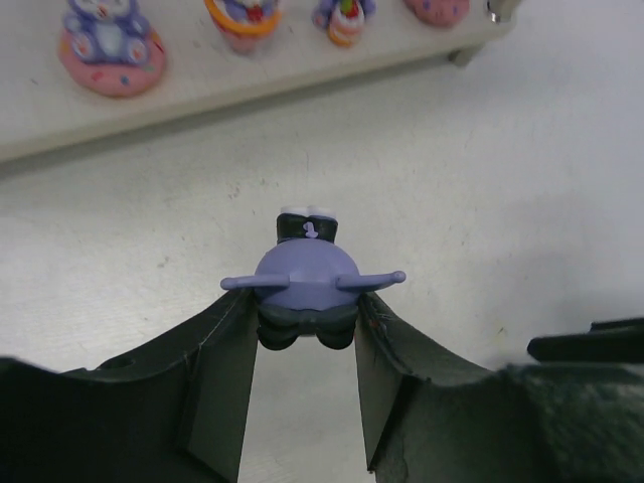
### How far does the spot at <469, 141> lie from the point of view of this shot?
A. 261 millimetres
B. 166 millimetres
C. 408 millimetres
C

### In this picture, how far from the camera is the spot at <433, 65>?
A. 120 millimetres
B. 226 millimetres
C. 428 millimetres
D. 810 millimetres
C

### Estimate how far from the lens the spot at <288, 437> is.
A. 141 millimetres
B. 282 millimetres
B

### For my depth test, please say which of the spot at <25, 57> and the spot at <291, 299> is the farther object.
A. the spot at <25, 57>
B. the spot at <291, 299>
A

